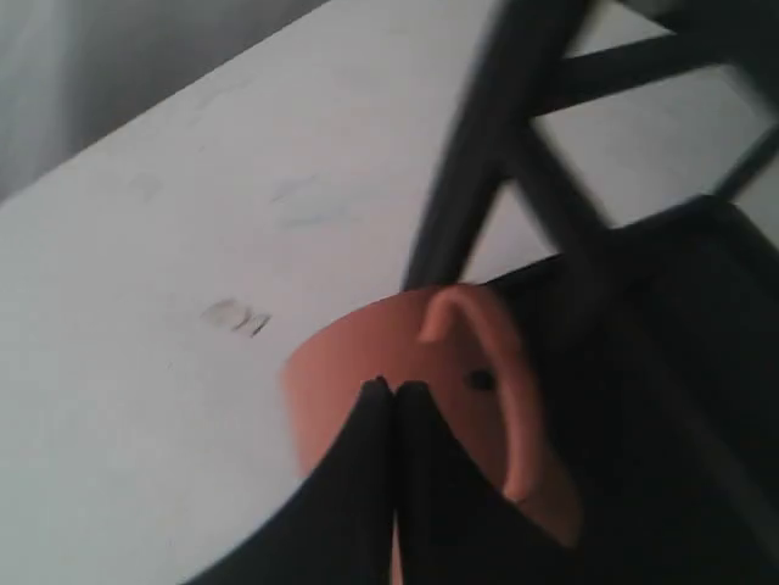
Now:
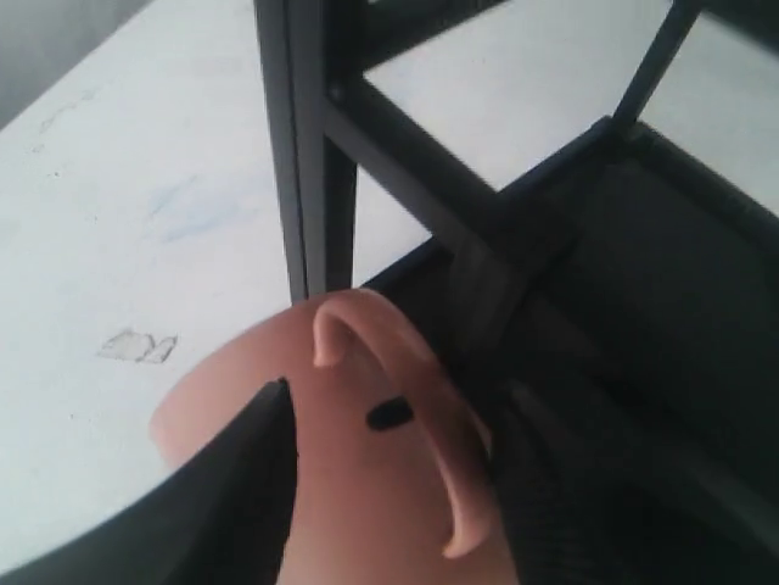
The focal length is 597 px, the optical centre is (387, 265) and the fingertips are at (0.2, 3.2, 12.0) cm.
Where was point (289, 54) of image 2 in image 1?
[491, 91]
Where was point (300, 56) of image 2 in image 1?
[500, 95]
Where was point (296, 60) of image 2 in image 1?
[496, 97]
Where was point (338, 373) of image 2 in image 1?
[439, 348]
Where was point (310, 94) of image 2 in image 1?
[497, 124]
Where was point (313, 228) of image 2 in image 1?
[449, 233]
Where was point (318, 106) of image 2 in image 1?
[498, 135]
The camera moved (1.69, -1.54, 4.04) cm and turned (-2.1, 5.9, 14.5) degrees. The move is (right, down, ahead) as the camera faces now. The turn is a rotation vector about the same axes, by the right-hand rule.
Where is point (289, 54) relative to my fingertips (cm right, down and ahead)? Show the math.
Match in image 1: (491, 91)
Lens distortion: small
With the camera's turn undone = (491, 91) rotated by (2.1, -5.9, -14.5) degrees = (381, 56)
Shift in x = 381 - 289 = 92 px
Pixels from centre = 381 - 387 = -6 px
Depth = (focal length * move right - pixels from centre * move ahead) / shift = (597 * 1.69 - (-6) * 4.04) / 92 = (1008.93 - (-24.24)) / 92 = 1033.17 / 92 = 11.2 cm
Right of the camera = (x - centre x) * depth / focal length = (289 - 387) * 11.2 / 597 = -1.8 cm
Down from the camera = (y - centre y) * depth / focal length = (54 - 265) * 11.2 / 597 = -4.0 cm
From the fingertips = (right, down, depth) - fingertips = (-1.8, -4.0, 11.2) - (0.2, 3.2, 12.0) = (-2.0, -7.2, -0.8) cm
If I closed now, would that point be between the fingertips? no
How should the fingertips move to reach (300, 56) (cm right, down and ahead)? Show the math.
Match in image 1: (500, 95)
Lens distortion: small
With the camera's turn undone = (500, 95) rotated by (2.1, -5.9, -14.5) degrees = (390, 58)
Shift in x = 390 - 300 = 90 px
Pixels from centre = 390 - 387 = 3 px
Depth = (focal length * move right - pixels from centre * move ahead) / shift = (597 * 1.69 - 3 * 4.04) / 90 = (1008.93 - 12.12) / 90 = 996.81 / 90 = 11.1 cm
Right of the camera = (x - centre x) * depth / focal length = (300 - 387) * 11.1 / 597 = -1.6 cm
Down from the camera = (y - centre y) * depth / focal length = (56 - 265) * 11.1 / 597 = -3.9 cm
From the fingertips = (right, down, depth) - fingertips = (-1.6, -3.9, 11.1) - (0.2, 3.2, 12.0) = (-1.8, -7.1, -0.9) cm
If I closed now, would that point be between the fingertips? no
